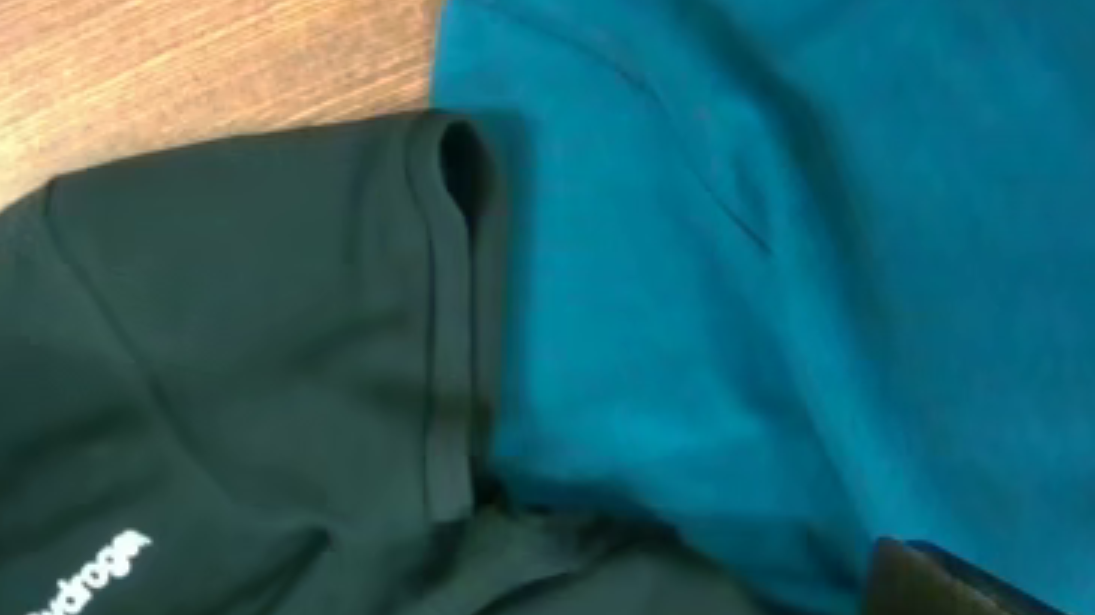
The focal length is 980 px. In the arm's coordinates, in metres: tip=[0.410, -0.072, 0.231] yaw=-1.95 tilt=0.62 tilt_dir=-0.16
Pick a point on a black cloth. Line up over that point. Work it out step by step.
Black cloth: at (145, 409)
Going straight down, the gripper lands at: (526, 451)
Gap right in the image ≈ -0.138 m
Gap up in the image ≈ 0.013 m
Image right, in the arm's axes = (cos(yaw), sin(yaw)) = (cos(-1.95), sin(-1.95)) = (-0.370, -0.929)
Image up, in the arm's axes = (-sin(yaw), cos(yaw)) = (0.929, -0.370)
Move = gap right × image right + gap up × image up = -0.138 × (-0.370, -0.929) + 0.013 × (0.929, -0.370) = (0.063, 0.123) m
New position = tip + move = (0.410, -0.072) + (0.063, 0.123) = (0.473, 0.051) m
Length of the move = √(0.063² + 0.123²) = 0.138 m
Lined up before moving (within 0.02 m)? 0.138 ≥ 0.02, so no
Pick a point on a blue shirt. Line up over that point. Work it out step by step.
Blue shirt: at (913, 22)
Going straight down, the gripper lands at: (526, 451)
Gap right in the image ≈ 0.131 m
Gap up in the image ≈ 0.143 m
Image right, in the arm's axes = (cos(yaw), sin(yaw)) = (cos(-1.95), sin(-1.95)) = (-0.370, -0.929)
Image up, in the arm's axes = (-sin(yaw), cos(yaw)) = (0.929, -0.370)
Move = gap right × image right + gap up × image up = 0.131 × (-0.370, -0.929) + 0.143 × (0.929, -0.370) = (0.084, -0.175) m
New position = tip + move = (0.410, -0.072) + (0.084, -0.175) = (0.494, -0.247) m
Length of the move = √(0.084² + (-0.175)²) = 0.194 m
Lined up before moving (within 0.02 m)? 0.194 ≥ 0.02, so no
